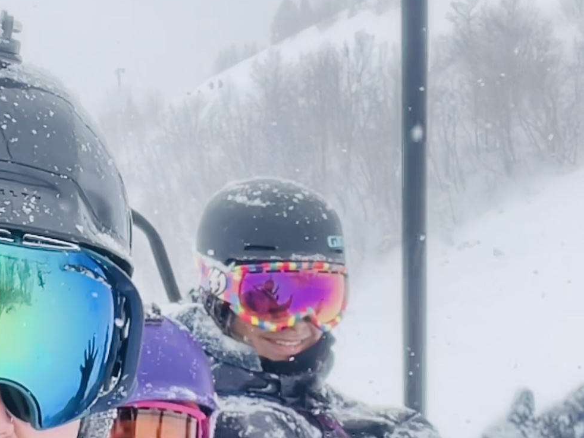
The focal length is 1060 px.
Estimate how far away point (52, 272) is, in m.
0.684
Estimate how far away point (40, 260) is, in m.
0.679
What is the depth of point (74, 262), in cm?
69.5
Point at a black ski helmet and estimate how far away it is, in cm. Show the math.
Position in the image: (269, 224)
Edges: (199, 222), (341, 227)
Size in pixels = √((341 − 199)² + (227 − 222)²) = 142 px
Real size ≈ 22.0 cm
Distance = focal length × real size / size in pixels = 1060 × 22.0 / 142 = 164.2 cm
